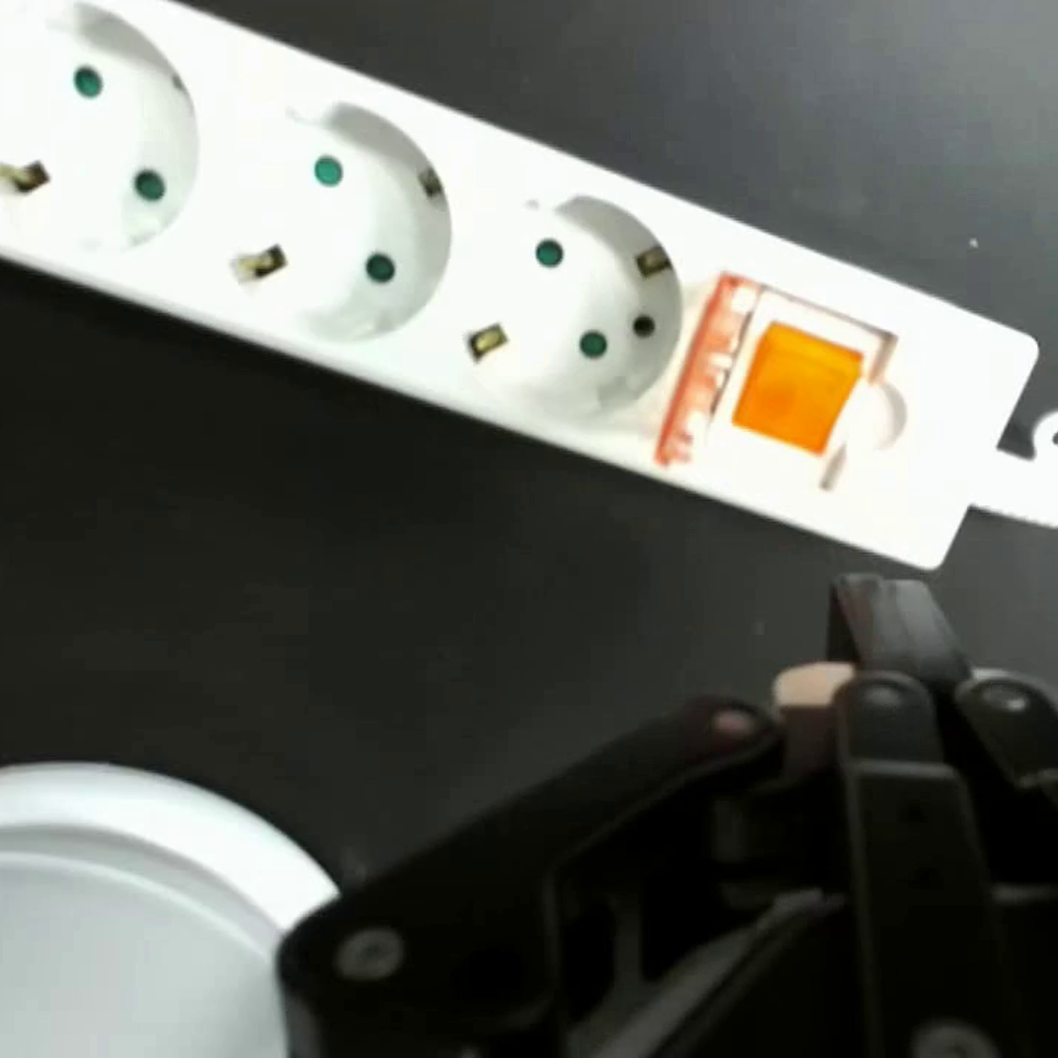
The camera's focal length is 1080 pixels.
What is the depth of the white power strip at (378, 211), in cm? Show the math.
True size ~ 5.1 cm
Edges: (327, 366), (418, 96)
Size in the image = sqrt((418 - 327)**2 + (366 - 96)**2) = 285 px
Distance = focal length * true size / size in the image = 1080 * 5.1 / 285 = 19.3 cm
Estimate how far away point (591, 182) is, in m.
0.185
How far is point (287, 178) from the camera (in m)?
0.188
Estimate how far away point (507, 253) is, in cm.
19.3
